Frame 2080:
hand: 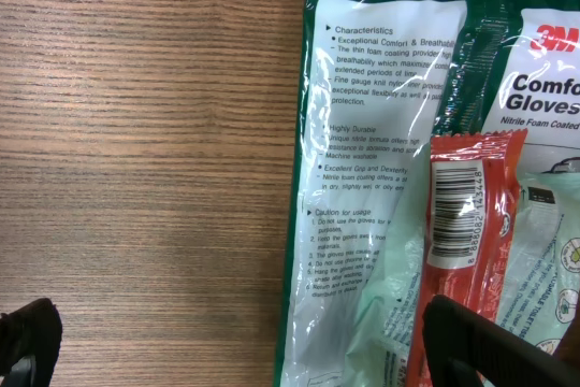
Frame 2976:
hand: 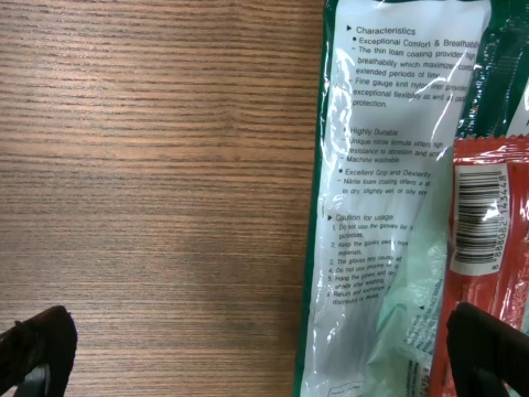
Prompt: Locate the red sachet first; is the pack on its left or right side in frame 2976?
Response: Left.

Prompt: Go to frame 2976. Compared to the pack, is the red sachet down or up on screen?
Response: Down.

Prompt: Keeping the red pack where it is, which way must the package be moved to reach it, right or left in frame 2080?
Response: Right.

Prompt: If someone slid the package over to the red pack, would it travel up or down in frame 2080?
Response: Down.

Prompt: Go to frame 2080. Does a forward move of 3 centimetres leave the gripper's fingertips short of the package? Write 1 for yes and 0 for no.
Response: 1

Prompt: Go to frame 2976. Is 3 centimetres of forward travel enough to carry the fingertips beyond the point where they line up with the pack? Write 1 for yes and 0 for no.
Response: 0

